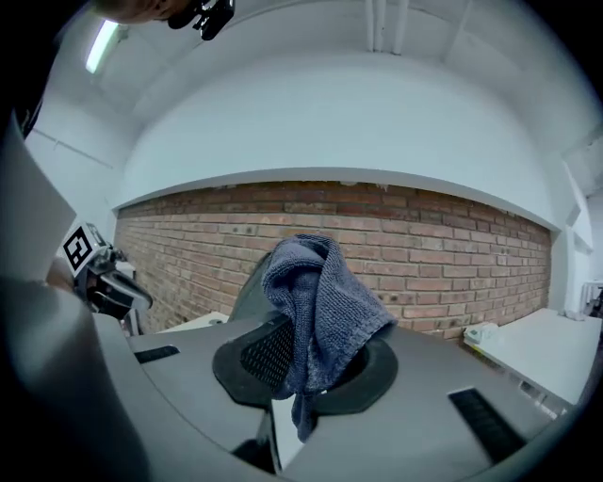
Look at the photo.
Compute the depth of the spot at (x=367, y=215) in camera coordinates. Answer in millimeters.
Around 565 millimeters.
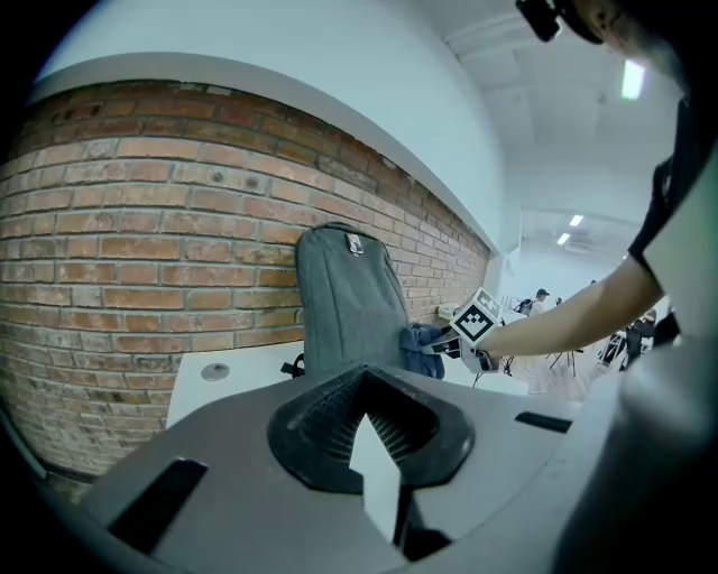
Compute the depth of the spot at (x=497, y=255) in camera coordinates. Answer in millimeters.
Around 1857 millimeters.
